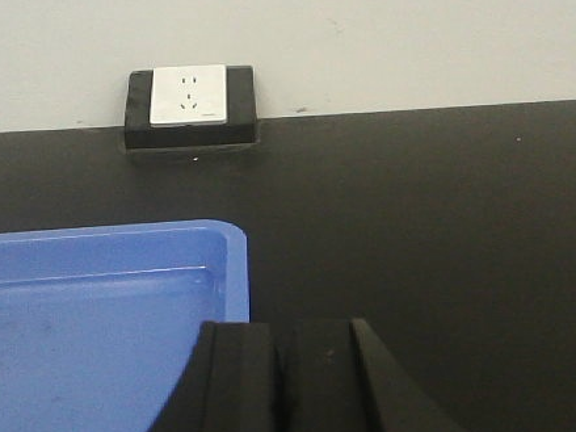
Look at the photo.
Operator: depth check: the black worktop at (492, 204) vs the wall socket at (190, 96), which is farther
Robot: wall socket
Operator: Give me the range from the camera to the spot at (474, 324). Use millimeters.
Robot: 417
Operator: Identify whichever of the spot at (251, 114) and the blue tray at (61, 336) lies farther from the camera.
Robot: spot at (251, 114)
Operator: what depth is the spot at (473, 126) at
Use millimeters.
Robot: 720
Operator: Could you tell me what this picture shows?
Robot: A dark tabletop holds part of a blue tray on the left, with a white socket panel on a black mount at the back against a pale wall and blurry dark gripper fingers at the bottom.
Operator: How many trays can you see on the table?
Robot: There is one tray.
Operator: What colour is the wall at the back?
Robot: The wall is off-white.
